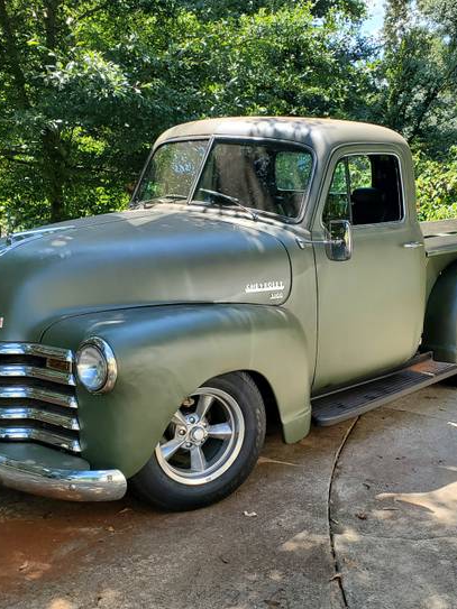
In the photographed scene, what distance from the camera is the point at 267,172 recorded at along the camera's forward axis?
4819 millimetres

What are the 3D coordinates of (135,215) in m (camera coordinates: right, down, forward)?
(-0.60, -0.56, 4.74)

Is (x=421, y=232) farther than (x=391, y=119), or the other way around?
(x=391, y=119)

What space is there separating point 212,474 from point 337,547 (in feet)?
2.67

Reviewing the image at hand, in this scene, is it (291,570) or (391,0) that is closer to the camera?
(291,570)

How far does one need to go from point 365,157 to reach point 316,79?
866 cm

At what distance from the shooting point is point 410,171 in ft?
18.0

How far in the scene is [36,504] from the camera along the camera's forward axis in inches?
159

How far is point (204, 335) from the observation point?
12.0 feet

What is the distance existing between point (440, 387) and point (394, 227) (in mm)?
1959

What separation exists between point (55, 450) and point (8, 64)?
25.0 ft

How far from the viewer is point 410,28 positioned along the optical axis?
1987 centimetres

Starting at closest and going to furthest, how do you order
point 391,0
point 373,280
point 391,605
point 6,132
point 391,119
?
1. point 391,605
2. point 373,280
3. point 6,132
4. point 391,119
5. point 391,0

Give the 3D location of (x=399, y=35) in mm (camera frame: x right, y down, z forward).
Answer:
(5202, -8126, 22454)

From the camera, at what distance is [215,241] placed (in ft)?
14.1

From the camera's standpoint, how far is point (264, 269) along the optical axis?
434 centimetres

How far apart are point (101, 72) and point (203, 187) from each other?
4.57 meters

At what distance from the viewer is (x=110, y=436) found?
131 inches

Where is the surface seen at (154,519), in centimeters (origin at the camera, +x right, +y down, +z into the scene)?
(-41, 118, 384)

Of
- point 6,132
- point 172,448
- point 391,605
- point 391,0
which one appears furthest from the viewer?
point 391,0

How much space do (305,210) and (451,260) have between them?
6.91 ft

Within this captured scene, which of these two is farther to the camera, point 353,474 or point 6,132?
point 6,132

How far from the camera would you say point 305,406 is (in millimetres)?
4301
